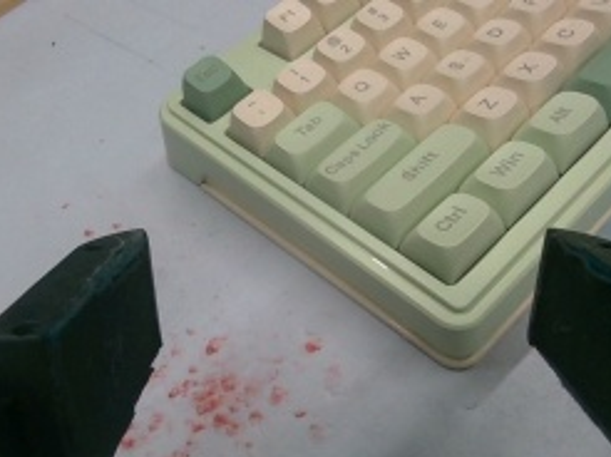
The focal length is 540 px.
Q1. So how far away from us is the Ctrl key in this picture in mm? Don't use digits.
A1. one hundred thirty-five millimetres

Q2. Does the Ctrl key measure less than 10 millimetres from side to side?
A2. no

